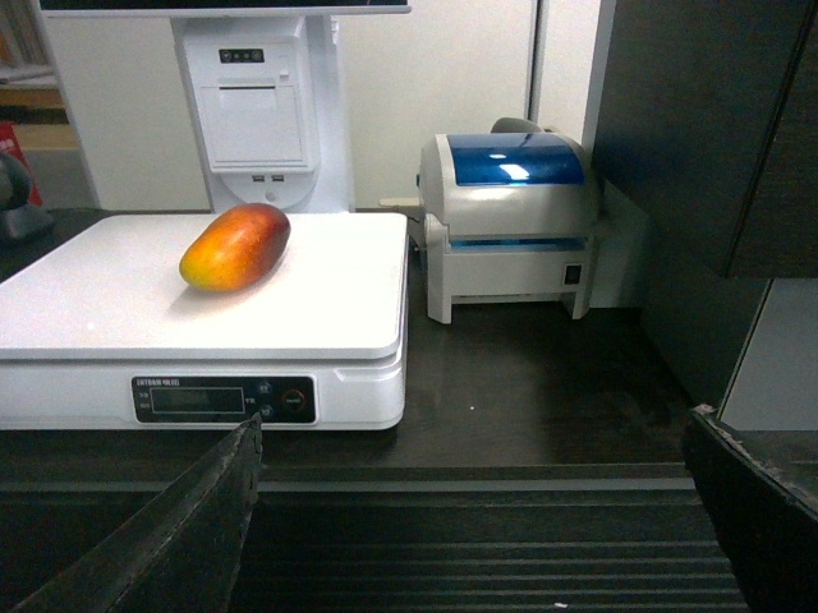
> Are my finger tips less than 10 inches off from the white-and-blue printer?
No
